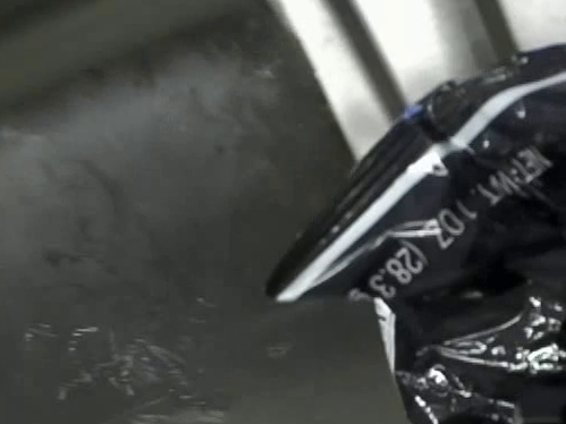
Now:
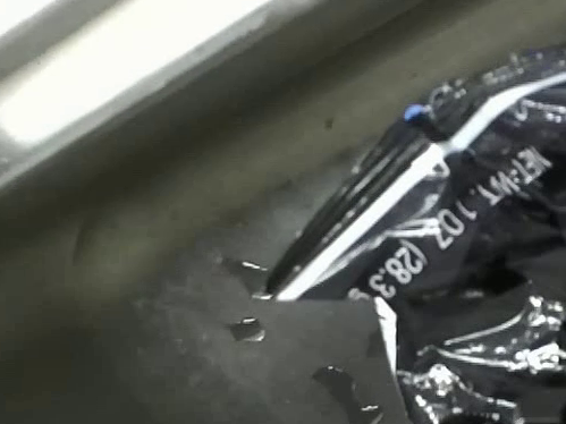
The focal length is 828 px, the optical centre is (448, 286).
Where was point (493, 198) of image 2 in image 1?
moved
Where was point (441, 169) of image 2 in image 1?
moved
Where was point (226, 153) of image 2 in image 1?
out of view
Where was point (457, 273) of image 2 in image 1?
moved
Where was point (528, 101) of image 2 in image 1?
moved
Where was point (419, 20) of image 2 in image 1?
out of view
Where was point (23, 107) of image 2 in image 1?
out of view
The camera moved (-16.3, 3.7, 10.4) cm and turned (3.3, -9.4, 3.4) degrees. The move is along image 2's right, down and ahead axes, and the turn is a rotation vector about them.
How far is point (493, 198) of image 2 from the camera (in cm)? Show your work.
Same point in image 1: it moved, so can't triangulate
Depth by eye ~ 13.8 cm
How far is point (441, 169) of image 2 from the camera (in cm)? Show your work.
Same point in image 1: it moved, so can't triangulate
Depth by eye ~ 13.8 cm
